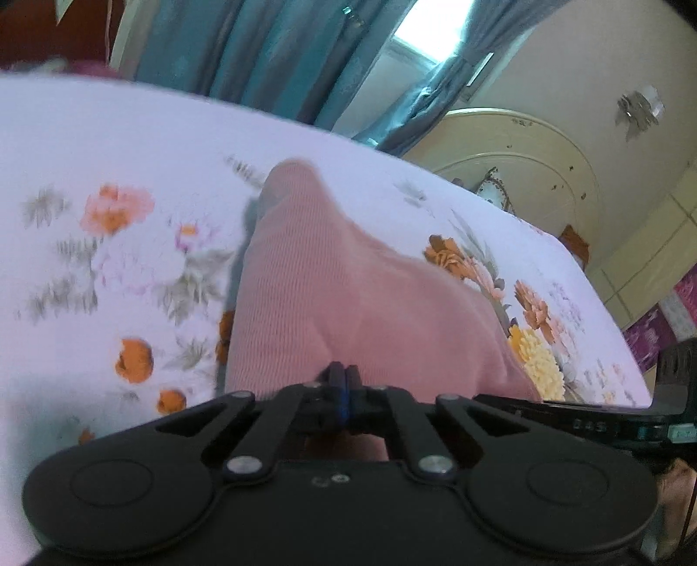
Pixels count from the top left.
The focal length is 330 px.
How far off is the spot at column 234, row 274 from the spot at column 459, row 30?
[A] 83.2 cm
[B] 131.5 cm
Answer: B
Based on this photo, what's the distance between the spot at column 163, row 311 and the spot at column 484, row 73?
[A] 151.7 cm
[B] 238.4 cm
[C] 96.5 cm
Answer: A
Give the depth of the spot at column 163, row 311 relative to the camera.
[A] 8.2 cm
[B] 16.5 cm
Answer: B
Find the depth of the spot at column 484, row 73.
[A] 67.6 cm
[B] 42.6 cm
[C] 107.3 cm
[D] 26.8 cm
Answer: C
